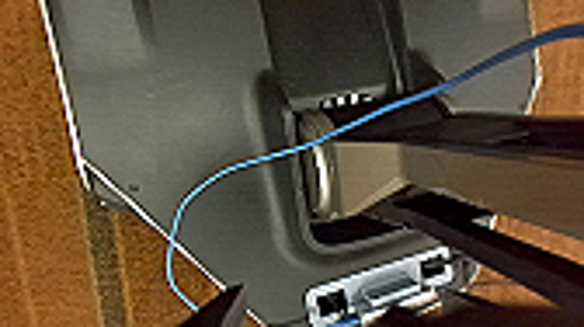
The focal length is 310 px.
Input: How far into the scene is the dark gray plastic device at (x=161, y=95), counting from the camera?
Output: 34.9 centimeters
